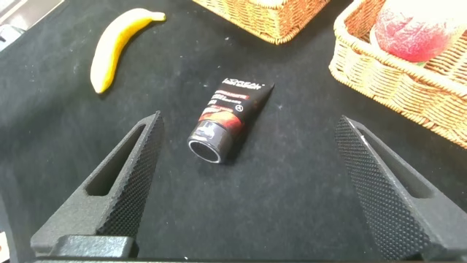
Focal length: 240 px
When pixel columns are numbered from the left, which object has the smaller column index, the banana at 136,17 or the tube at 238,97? the banana
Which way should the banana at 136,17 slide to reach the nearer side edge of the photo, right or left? left
